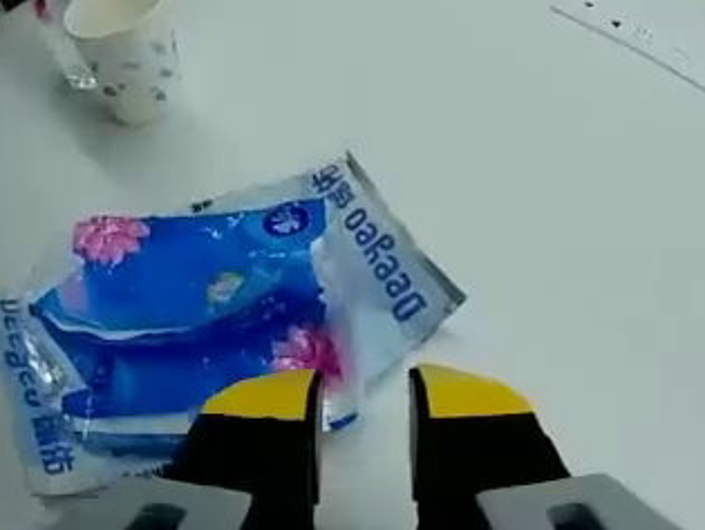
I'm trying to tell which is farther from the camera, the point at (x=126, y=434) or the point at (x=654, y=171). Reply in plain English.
The point at (x=654, y=171), it's more distant.
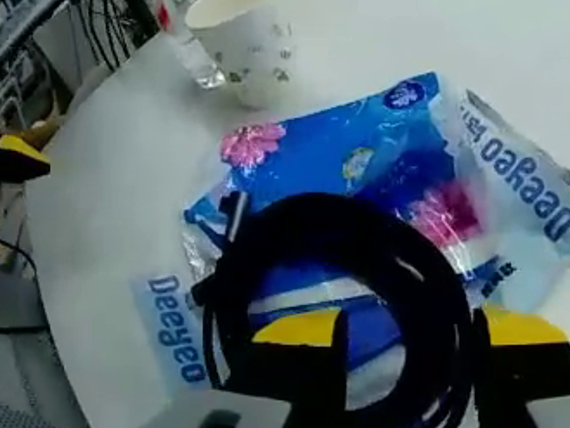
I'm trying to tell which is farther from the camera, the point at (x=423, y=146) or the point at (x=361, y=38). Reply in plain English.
The point at (x=361, y=38), it's more distant.
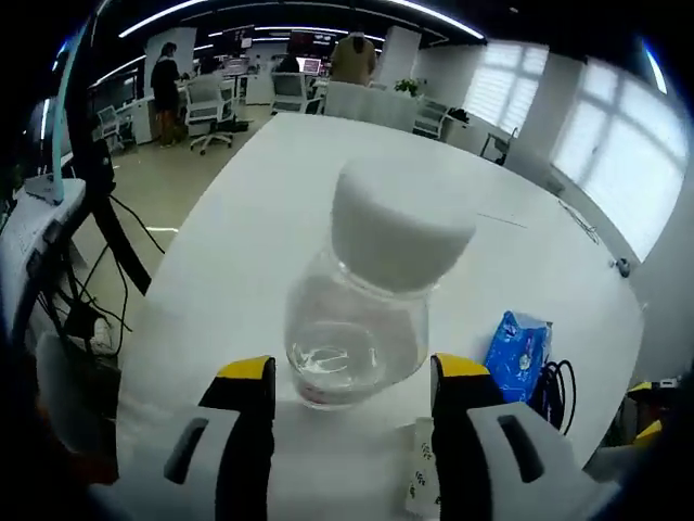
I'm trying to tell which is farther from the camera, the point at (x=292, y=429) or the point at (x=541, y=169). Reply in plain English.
The point at (x=541, y=169), it's more distant.
